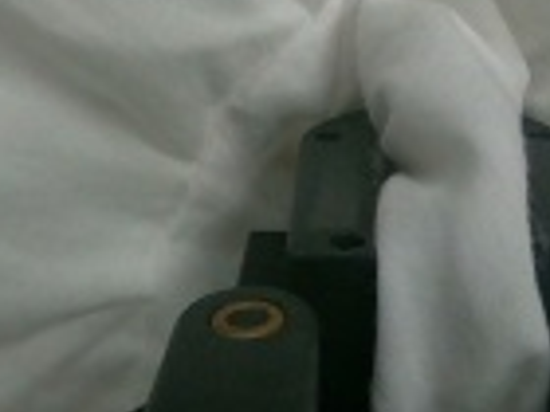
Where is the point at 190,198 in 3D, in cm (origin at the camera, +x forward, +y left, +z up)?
(12.1, 1.2, 0.1)

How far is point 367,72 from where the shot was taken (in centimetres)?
10.7

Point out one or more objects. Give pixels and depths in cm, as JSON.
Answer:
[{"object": "white cloth", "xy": [457, 280], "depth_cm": 8.2}]

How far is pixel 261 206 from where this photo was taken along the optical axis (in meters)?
0.117

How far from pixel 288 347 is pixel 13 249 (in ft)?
0.187

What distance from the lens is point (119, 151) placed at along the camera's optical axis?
0.402 ft

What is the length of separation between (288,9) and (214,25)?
12mm

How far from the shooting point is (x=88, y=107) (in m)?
0.122

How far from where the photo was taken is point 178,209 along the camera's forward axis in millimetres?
121

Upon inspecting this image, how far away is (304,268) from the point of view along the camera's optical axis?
82 mm

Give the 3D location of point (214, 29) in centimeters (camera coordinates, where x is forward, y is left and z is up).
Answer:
(12.1, 0.8, 2.5)

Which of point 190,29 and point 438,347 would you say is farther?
point 190,29

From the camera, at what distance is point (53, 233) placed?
0.117 meters

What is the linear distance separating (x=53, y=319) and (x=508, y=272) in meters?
0.063

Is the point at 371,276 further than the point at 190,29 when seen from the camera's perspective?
No

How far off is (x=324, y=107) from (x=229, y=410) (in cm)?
6.3

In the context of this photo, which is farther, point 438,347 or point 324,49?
point 324,49

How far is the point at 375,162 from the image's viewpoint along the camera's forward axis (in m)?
0.099
